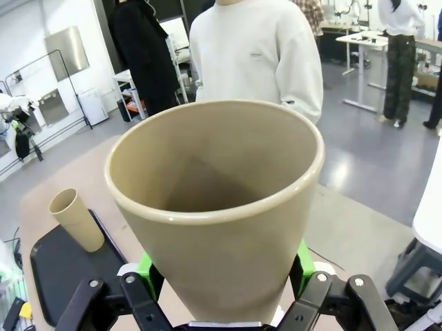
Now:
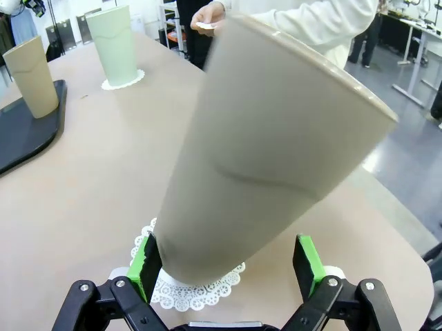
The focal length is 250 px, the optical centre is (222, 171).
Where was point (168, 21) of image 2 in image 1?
[124, 91]
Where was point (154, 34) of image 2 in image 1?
[112, 104]
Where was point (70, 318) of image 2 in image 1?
on the gripper
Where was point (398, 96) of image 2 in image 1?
[351, 109]
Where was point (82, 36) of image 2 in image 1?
[45, 119]
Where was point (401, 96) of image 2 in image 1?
[353, 108]
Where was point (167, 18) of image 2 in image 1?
[122, 90]
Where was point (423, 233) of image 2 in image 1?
[402, 229]
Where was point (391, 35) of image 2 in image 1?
[331, 50]
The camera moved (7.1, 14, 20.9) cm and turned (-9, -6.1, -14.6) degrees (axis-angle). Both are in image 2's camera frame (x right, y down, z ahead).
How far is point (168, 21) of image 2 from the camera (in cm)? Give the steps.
Same point in image 1: (124, 91)
Lens distortion: too large to triangulate
Estimated depth ≈ 287.5 cm
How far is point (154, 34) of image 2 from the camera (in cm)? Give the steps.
Same point in image 1: (112, 104)
Lens distortion: too large to triangulate
Estimated depth ≈ 366.7 cm
